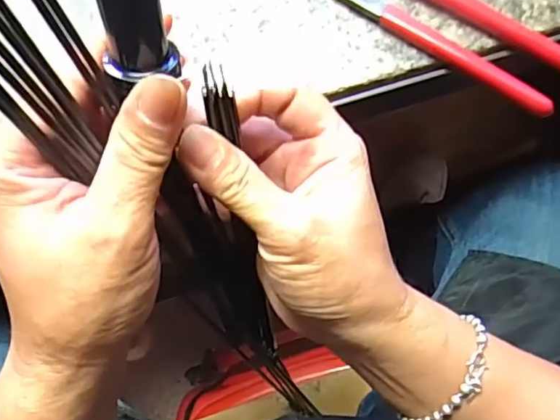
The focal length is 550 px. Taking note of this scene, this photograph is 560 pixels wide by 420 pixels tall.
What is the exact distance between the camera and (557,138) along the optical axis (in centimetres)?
97.5

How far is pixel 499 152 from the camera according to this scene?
103.6 cm

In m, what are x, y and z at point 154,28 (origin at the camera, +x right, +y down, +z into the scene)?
(-0.038, -0.056, 0.173)

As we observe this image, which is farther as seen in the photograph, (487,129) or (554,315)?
(487,129)

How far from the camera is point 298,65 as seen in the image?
31.9 cm

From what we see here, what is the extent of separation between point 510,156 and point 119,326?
984 mm

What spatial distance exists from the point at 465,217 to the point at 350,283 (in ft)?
1.066

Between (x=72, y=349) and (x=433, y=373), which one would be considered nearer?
(x=72, y=349)

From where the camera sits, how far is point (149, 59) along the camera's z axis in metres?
0.176

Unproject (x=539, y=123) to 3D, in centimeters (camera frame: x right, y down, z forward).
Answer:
(46.9, -15.6, 98.3)

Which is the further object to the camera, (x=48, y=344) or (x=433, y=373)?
(x=433, y=373)

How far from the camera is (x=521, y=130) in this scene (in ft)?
3.294

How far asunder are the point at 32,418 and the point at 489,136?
0.994m

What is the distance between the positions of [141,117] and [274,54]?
0.535 ft

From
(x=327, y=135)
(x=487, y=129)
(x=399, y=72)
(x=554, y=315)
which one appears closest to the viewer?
(x=327, y=135)

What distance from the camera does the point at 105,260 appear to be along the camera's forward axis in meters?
0.174

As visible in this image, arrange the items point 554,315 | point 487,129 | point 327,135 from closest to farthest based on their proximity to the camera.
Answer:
1. point 327,135
2. point 554,315
3. point 487,129

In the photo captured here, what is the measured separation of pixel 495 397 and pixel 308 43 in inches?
8.34

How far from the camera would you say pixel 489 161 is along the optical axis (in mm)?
1045

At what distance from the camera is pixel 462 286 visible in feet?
1.443

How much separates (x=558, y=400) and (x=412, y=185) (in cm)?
67.3

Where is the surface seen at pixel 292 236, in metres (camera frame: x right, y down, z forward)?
(0.005, 0.010, 0.203)

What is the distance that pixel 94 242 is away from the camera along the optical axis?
0.172m
